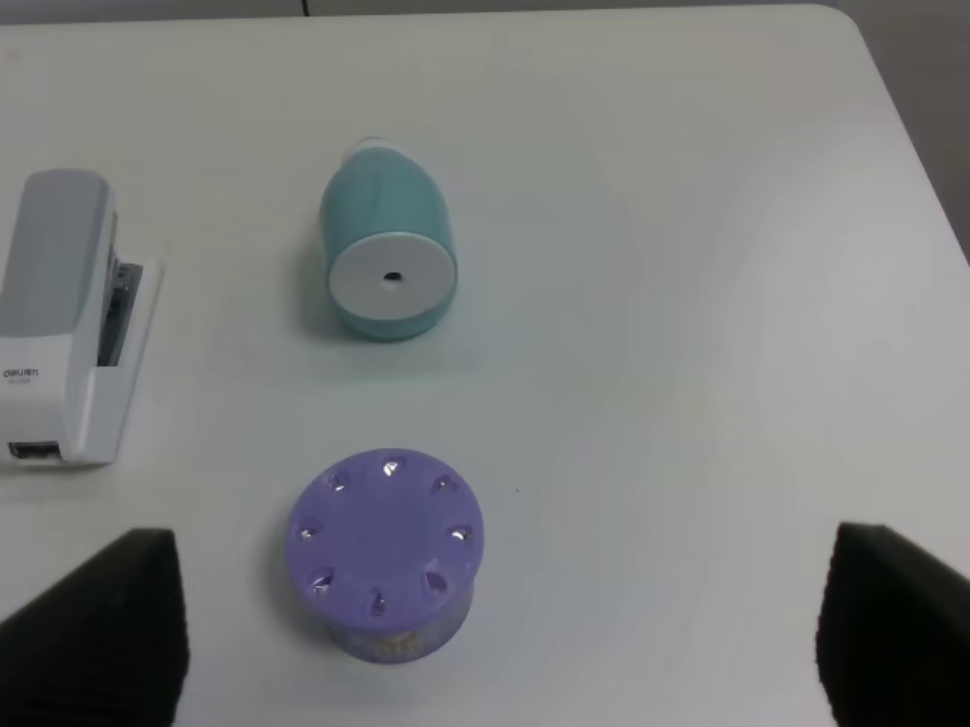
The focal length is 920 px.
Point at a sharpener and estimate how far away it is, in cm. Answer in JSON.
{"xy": [390, 255], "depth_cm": 41.5}
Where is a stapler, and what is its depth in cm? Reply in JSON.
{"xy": [61, 317], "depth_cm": 40.9}
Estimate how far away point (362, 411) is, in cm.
45.4
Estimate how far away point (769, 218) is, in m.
0.537
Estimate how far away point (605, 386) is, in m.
0.465
